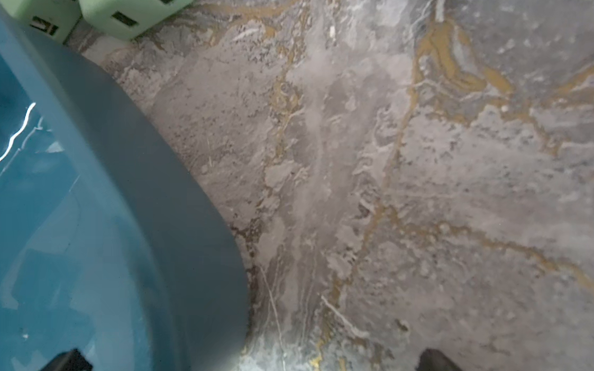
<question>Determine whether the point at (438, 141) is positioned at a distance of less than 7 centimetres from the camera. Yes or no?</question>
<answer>No.</answer>
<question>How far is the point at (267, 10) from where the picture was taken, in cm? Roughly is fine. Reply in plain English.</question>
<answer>The camera is separated from the point at (267, 10) by 13 centimetres.</answer>
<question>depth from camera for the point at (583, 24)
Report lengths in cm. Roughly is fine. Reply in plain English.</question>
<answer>By my estimate, the point at (583, 24) is 10 centimetres from the camera.</answer>
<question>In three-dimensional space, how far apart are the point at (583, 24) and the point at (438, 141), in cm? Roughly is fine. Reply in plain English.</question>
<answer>A straight line from the point at (583, 24) to the point at (438, 141) would be 4 centimetres long.</answer>
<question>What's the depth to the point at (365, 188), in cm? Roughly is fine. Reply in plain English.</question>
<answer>The camera's distance to the point at (365, 188) comes out to 12 centimetres.</answer>
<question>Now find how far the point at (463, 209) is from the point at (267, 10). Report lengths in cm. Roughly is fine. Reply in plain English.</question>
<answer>The actual distance between the point at (267, 10) and the point at (463, 209) is close to 9 centimetres.</answer>
